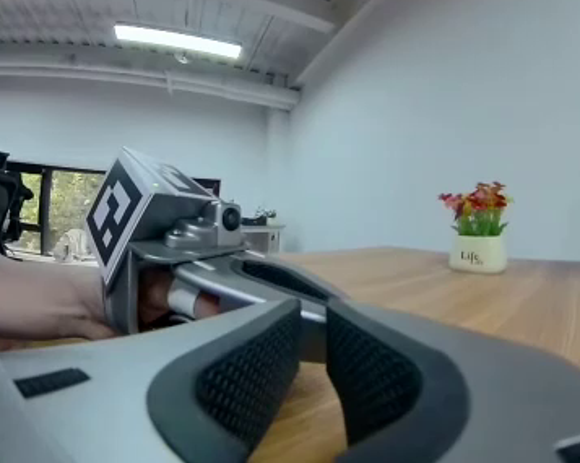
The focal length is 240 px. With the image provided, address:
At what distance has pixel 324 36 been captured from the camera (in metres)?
2.029

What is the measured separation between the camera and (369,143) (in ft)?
5.677

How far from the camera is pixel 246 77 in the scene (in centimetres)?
305.0

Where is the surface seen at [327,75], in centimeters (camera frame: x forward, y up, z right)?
(222.0, 163.9, 38.6)

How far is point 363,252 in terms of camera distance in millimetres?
824

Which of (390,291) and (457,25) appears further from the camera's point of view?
(457,25)

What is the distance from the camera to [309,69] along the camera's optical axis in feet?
8.074

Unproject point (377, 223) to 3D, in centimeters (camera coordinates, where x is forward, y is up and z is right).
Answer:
(173.2, 4.7, 64.0)

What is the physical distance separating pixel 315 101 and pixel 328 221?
137.7 centimetres

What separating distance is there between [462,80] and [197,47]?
2234 millimetres

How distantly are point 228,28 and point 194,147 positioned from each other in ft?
5.395

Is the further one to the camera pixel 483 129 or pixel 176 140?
pixel 176 140

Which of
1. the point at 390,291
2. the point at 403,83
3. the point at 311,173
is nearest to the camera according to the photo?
the point at 390,291

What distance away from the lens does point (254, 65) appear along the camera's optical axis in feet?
9.676

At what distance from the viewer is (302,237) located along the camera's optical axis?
2844 millimetres

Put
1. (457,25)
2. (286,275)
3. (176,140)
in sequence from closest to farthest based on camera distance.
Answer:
(286,275) → (457,25) → (176,140)

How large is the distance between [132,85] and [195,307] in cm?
388.1

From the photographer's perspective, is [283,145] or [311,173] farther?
[283,145]

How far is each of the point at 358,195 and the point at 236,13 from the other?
7.526 feet

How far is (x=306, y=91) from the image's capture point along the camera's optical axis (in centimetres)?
271.4

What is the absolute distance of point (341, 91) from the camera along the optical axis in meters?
2.009

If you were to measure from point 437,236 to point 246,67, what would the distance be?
10.870 ft

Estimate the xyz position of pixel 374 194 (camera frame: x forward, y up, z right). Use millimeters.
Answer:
(1740, 266, 629)
